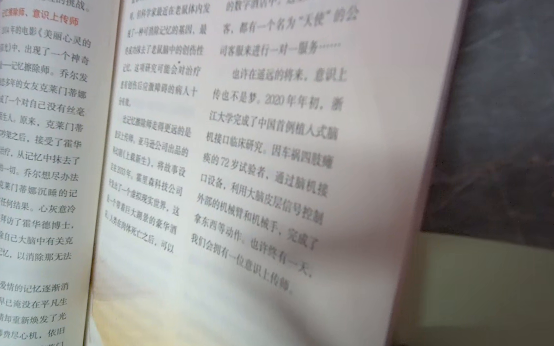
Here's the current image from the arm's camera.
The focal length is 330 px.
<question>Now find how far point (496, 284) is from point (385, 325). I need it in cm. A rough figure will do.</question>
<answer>3 centimeters</answer>
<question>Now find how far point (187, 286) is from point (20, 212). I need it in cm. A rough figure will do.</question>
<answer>11 centimeters</answer>
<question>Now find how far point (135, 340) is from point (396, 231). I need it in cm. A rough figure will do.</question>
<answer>14 centimeters</answer>
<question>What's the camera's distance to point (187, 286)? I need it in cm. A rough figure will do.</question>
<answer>14 centimeters</answer>
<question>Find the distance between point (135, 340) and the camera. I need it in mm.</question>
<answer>165 millimeters</answer>
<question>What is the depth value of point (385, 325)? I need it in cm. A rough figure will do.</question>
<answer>10 centimeters</answer>
